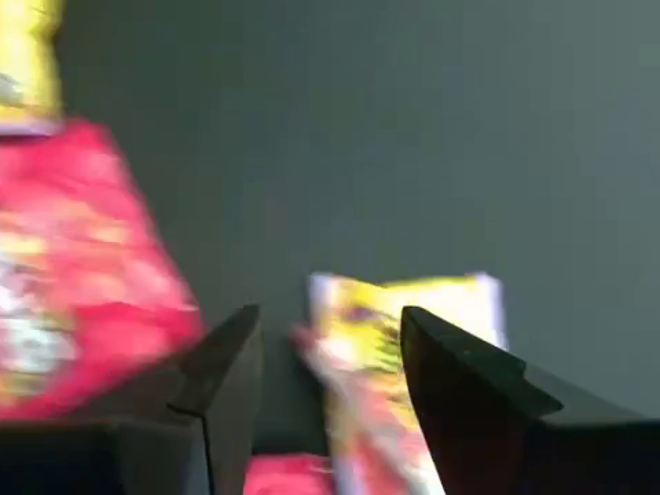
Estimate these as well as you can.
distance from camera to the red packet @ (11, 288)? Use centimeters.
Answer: Approximately 12.6 cm.
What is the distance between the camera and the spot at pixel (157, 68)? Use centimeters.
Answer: The spot at pixel (157, 68) sits about 16.3 cm away.
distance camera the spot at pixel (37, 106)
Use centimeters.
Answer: Approximately 13.8 cm.
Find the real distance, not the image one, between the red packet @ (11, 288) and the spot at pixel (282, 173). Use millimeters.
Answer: It's about 99 mm.
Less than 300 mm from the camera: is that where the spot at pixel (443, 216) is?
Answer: Yes.
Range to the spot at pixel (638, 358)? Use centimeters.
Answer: It's about 22.0 cm away.
